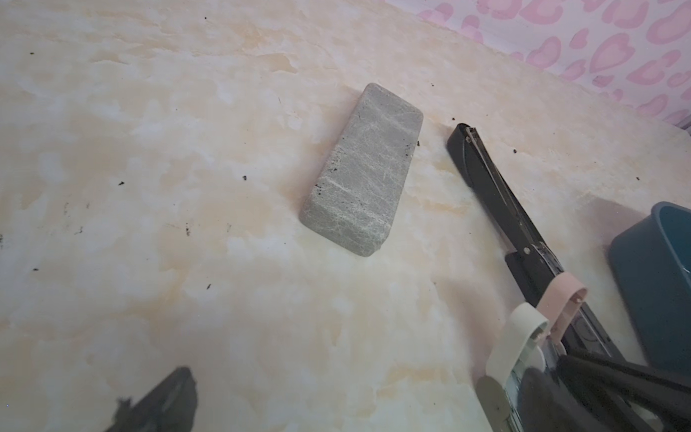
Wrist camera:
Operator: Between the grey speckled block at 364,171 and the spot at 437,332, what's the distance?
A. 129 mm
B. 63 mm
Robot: A. 129 mm
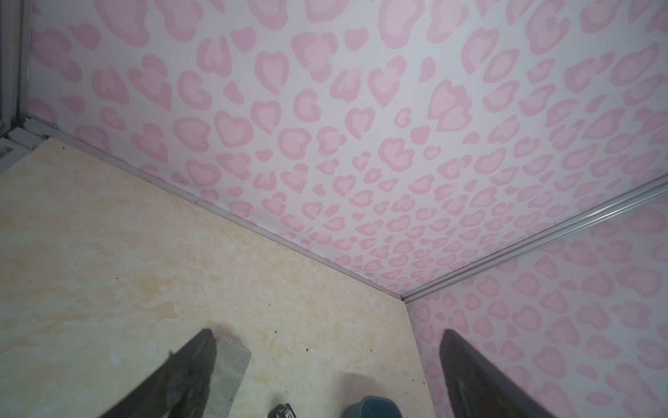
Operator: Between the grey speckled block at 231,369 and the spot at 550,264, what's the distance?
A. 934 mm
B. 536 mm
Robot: A. 934 mm
